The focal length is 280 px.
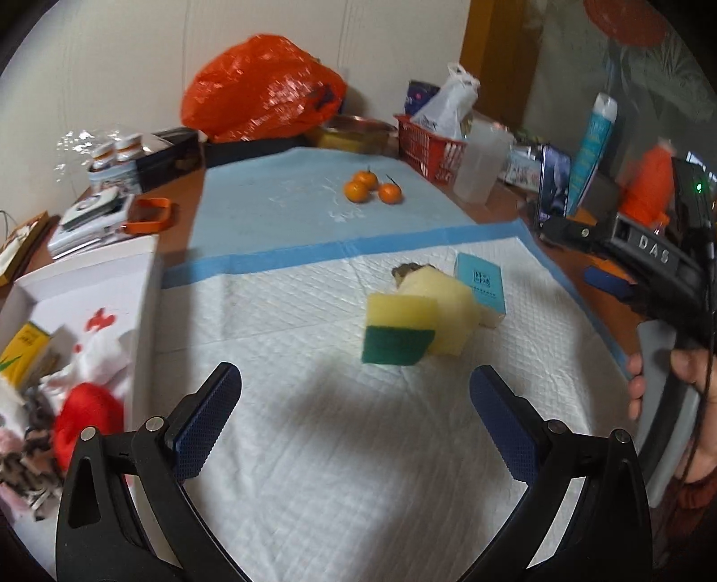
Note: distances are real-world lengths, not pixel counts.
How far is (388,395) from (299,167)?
1.280 feet

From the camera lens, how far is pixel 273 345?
200 mm

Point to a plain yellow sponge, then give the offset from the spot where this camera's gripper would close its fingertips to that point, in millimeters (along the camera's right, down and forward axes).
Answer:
(448,309), offset (61, -24, 42)

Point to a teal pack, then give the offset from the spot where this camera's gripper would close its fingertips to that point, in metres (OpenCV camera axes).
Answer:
[481,284], offset (0.117, -0.042, 0.108)

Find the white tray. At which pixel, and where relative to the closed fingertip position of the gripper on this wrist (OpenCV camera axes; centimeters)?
(148, 287), offset (-16.6, -3.9, 4.6)

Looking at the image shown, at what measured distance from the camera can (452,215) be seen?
0.395 meters

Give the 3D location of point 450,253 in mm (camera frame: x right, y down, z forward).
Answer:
(114, -48, 317)

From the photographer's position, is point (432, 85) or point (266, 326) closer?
point (266, 326)

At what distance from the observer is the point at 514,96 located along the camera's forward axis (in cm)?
62.4

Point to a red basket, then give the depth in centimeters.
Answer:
(430, 143), 42.4 centimeters

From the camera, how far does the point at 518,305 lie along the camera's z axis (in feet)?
0.886

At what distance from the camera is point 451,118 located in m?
0.422

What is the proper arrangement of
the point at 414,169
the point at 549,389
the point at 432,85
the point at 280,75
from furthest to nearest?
the point at 432,85
the point at 414,169
the point at 280,75
the point at 549,389

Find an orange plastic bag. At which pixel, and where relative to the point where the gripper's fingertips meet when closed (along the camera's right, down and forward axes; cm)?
(260, 90), offset (-16.2, -38.3, 22.9)

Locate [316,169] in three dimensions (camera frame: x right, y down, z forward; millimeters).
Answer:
(-66, -208, 430)

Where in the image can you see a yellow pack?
(25,349)

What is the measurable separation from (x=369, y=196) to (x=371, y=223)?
0.250ft

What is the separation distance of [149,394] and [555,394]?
332mm

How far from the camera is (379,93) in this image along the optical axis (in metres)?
0.619

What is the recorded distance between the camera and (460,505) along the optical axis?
0.422ft

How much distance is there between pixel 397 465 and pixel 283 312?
148mm

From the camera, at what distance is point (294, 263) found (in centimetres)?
26.8

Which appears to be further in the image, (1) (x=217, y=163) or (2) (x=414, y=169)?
(2) (x=414, y=169)
